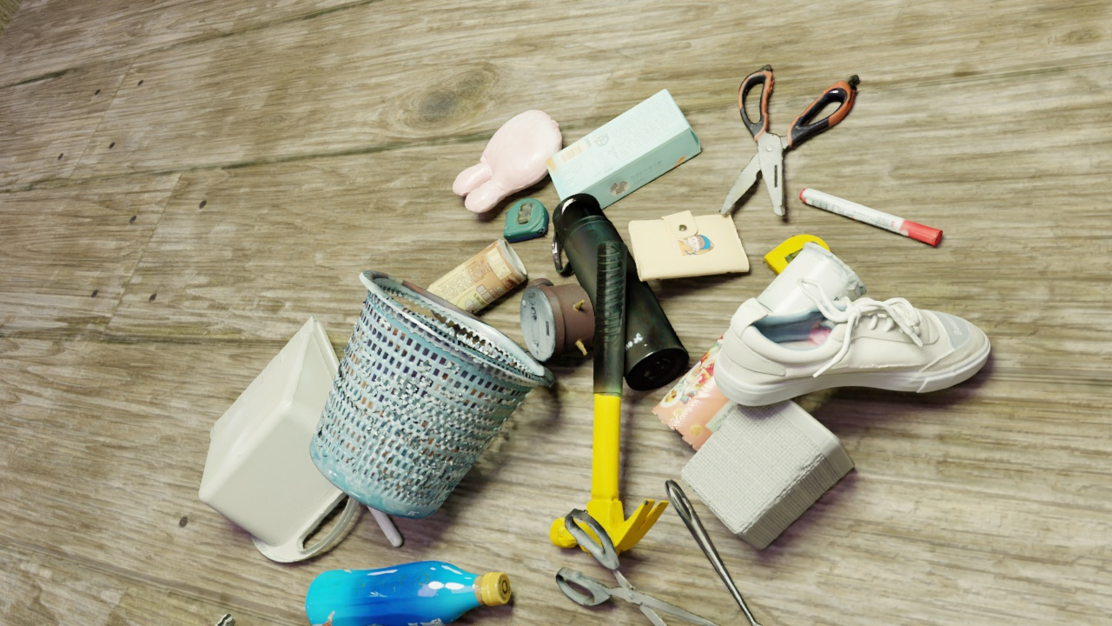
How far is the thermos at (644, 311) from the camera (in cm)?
86.9
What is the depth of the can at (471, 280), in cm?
95.5
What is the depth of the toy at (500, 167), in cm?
102.9
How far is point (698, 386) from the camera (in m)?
0.709
